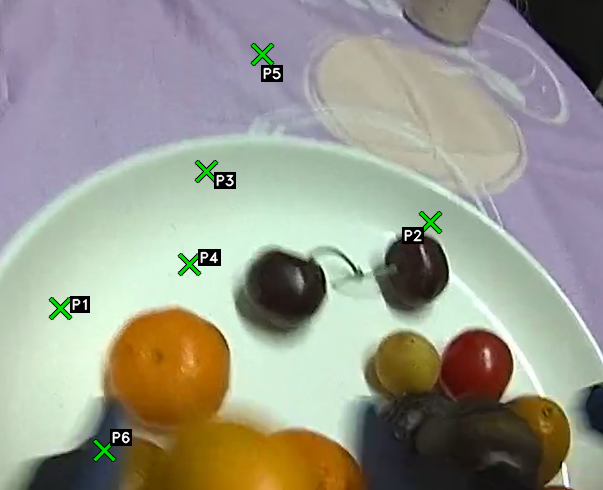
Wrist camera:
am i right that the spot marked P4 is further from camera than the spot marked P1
yes
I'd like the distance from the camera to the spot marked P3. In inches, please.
9in
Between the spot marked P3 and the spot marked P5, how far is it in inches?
6in
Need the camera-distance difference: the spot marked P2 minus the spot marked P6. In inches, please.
6in
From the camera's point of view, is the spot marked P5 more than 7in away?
yes
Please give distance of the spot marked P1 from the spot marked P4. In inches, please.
2in
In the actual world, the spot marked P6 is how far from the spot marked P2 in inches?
7in
